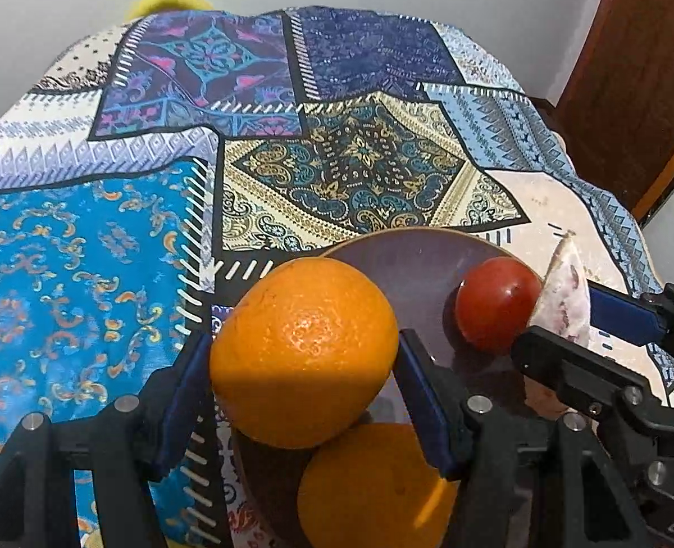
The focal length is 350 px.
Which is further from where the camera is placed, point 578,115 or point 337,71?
point 578,115

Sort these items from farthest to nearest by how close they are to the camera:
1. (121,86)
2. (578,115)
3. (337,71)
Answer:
(578,115)
(337,71)
(121,86)

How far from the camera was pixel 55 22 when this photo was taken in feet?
1.887

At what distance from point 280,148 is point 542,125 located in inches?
13.55

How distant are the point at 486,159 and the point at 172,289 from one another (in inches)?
11.94

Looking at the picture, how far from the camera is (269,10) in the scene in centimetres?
88.4

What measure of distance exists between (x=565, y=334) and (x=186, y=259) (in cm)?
18.3

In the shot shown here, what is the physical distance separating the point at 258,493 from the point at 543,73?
2226 mm

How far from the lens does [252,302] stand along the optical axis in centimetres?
9.2

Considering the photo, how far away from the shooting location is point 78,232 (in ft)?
0.601

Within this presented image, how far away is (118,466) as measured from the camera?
4.9cm

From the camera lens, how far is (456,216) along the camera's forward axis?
0.793 ft

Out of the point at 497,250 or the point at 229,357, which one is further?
the point at 497,250

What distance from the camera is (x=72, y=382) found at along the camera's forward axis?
0.132m

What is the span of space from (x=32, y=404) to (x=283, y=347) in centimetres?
15.1

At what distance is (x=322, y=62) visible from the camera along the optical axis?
1.122 feet

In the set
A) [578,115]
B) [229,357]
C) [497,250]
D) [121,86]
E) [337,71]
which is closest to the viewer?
[229,357]

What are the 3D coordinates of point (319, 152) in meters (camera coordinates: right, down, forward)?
(-0.014, -0.100, 0.273)

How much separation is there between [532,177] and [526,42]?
5.420 ft

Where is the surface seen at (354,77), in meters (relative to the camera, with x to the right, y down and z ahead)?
(0.023, -0.207, 0.325)

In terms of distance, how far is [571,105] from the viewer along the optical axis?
150.0cm

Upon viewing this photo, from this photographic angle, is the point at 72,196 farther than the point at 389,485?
Yes

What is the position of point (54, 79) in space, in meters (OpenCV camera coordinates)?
(-0.280, -0.191, 0.216)
